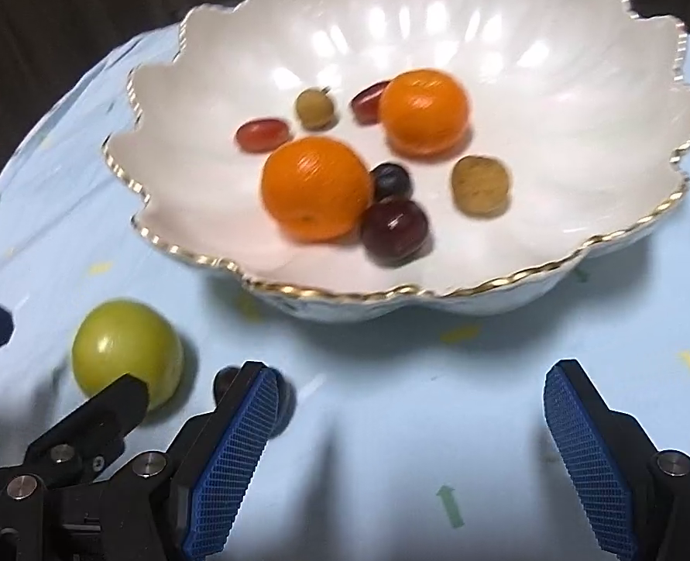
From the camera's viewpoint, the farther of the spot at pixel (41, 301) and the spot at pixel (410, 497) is the spot at pixel (41, 301).
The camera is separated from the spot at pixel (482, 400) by 17.0 centimeters.
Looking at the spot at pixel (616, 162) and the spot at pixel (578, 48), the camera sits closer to the spot at pixel (616, 162).
